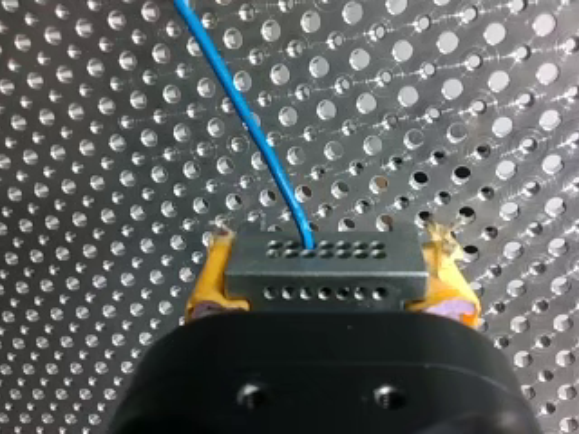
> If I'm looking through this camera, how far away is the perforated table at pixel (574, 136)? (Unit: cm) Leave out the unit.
23.6
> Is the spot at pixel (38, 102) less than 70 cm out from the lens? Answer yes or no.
Yes
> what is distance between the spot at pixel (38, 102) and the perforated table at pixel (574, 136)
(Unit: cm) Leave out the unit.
28.0
